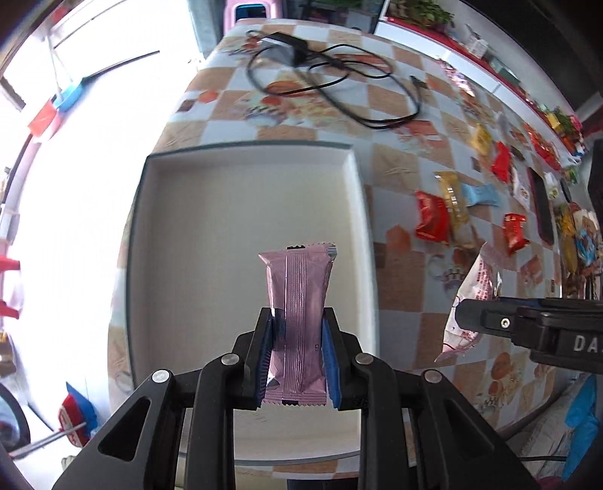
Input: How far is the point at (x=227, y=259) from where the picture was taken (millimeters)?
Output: 203 mm
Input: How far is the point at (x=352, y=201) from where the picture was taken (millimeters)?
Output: 211 mm
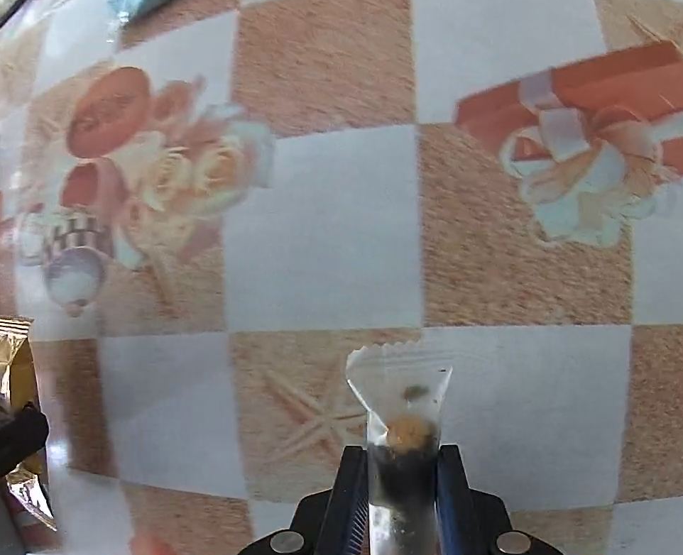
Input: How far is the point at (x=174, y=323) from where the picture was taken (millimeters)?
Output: 171 mm
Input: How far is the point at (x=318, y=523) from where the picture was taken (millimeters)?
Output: 77 mm
